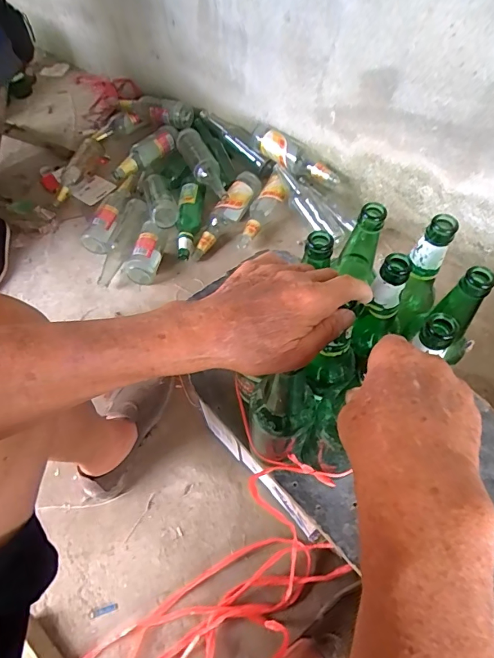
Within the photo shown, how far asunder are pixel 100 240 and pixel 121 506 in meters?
0.653

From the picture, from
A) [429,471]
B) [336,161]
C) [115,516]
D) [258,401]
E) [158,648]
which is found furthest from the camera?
[336,161]

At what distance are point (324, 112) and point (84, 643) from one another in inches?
45.11

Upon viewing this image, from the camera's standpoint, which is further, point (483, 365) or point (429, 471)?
point (483, 365)

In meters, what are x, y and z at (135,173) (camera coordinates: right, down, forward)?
(-0.308, -0.432, 1.153)

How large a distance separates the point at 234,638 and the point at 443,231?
64.9 centimetres

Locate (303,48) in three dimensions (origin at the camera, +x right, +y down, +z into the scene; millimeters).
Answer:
(124, -616, 910)

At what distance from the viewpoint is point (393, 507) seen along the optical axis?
0.188m

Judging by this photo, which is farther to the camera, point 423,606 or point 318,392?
point 318,392

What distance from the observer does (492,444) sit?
0.560 meters

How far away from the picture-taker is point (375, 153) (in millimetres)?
968

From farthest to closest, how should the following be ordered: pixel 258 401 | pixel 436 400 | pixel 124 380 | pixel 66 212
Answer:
1. pixel 66 212
2. pixel 258 401
3. pixel 124 380
4. pixel 436 400

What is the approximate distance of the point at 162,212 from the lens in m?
1.018

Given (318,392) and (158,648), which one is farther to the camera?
(158,648)

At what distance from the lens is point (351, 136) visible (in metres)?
0.986

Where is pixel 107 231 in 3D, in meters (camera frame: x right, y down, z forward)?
(-0.360, -0.252, 1.074)

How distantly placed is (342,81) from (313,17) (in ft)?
0.448

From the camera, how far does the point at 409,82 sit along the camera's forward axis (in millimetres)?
815

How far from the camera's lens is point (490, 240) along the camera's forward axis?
3.015ft

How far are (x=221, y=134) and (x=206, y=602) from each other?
3.825 feet

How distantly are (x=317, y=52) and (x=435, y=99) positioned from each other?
28.5 centimetres

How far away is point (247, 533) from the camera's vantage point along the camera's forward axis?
0.706 m

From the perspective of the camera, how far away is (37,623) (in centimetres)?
65.7
